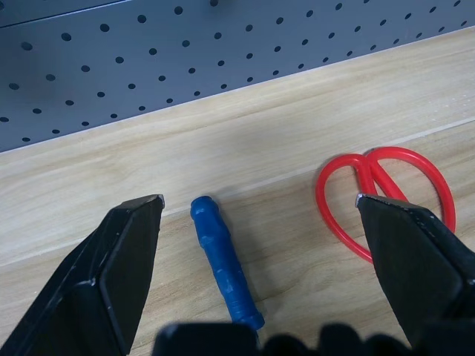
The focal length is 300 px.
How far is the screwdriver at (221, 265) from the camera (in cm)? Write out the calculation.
Actual span ≈ 1.7 cm
Opposite edges: (211, 270), (237, 259)
Apparent span = √((237 − 211)² + (270 − 259)²) = 28 px
Depth = focal length × actual span ÷ apparent span = 300 × 1.7 ÷ 28 = 18.2 cm
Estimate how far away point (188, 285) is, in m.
0.186
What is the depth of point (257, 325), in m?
0.161
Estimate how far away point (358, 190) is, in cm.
20.8
